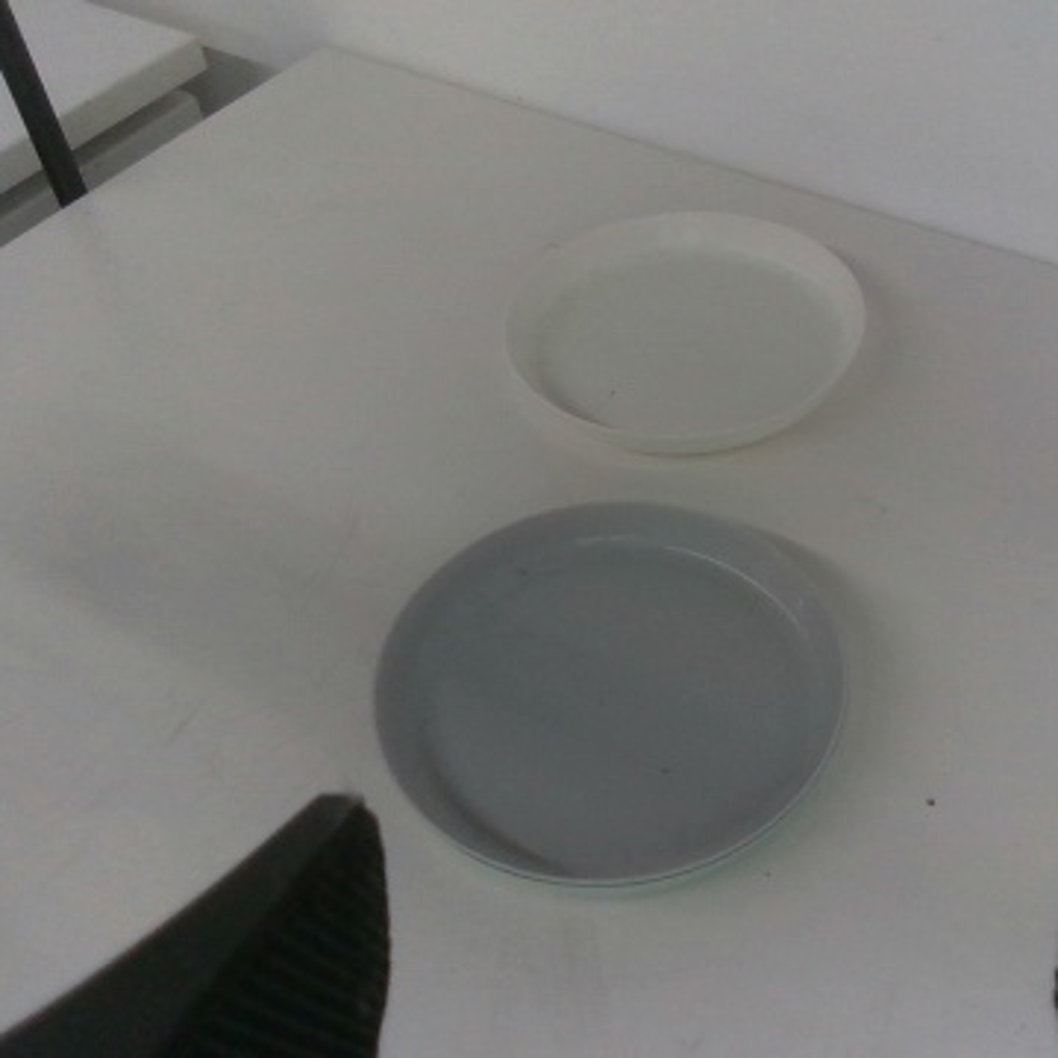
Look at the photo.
In this shot, the vertical image direction of the grey-blue bowl at <606, 692> with respect to the dark upright pole at <27, 92> is down.
To reach the dark upright pole at <27, 92>, the grey-blue bowl at <606, 692> would have to move horizontally in the image, toward the left.
Left/right direction to push the white bowl at <689, 330> to the dark upright pole at <27, 92>: left.
The way the white bowl at <689, 330> must go, vertically in the frame, to land at the dark upright pole at <27, 92> is up.
